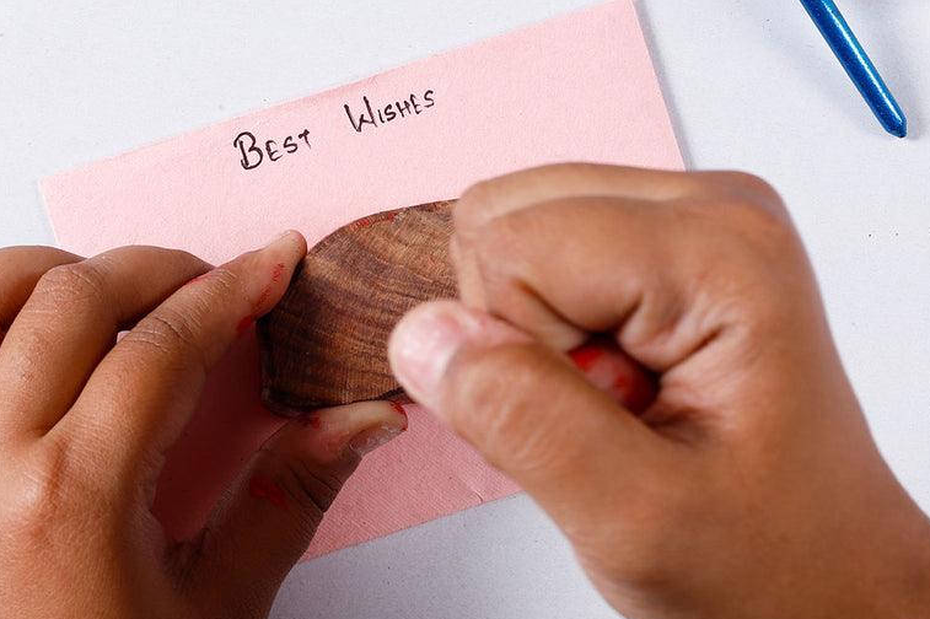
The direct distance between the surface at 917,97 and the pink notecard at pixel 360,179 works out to 129 mm.
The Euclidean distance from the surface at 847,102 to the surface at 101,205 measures 172 mm.
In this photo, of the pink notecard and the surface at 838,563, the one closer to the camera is the surface at 838,563.
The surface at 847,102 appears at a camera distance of 379 mm.
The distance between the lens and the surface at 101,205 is 375 mm.
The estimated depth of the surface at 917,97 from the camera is 380 mm.
